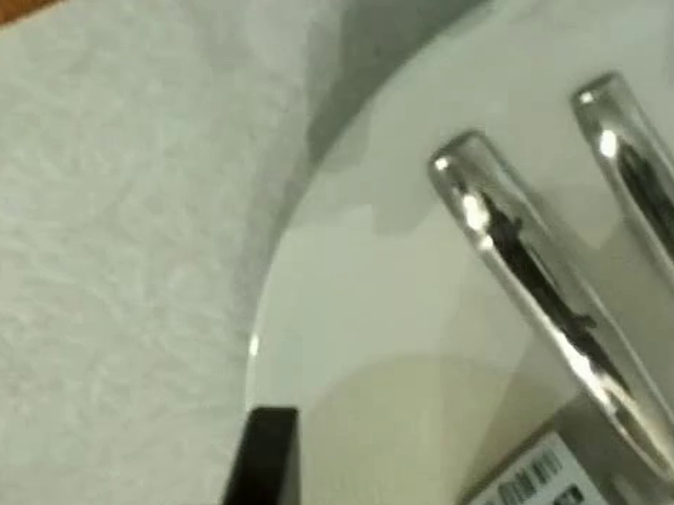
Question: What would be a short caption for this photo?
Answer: Shiny metal handles on a white plate

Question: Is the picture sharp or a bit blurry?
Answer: A bit blurry

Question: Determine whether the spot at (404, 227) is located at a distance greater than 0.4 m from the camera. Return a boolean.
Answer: False

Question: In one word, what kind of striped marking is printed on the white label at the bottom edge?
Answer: Barcode

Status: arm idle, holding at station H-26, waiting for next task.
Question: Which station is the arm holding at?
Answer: H-26

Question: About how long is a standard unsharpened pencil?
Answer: A standard unsharpened pencil is about 19 centimetres long.

